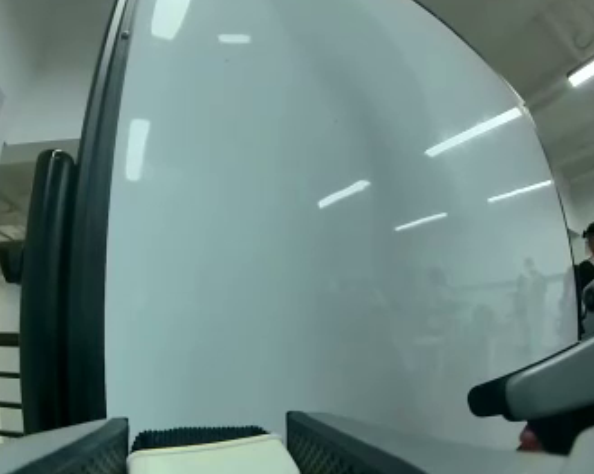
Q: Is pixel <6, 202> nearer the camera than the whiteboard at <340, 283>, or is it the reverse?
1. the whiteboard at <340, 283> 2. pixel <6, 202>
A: 1
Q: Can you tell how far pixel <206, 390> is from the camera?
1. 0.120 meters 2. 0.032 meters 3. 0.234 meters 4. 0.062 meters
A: 1
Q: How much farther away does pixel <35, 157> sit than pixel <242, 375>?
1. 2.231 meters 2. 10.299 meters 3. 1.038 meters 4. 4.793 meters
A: 3
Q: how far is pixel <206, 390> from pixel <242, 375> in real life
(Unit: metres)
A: 0.022 meters
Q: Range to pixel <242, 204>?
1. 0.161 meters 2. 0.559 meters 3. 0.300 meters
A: 1
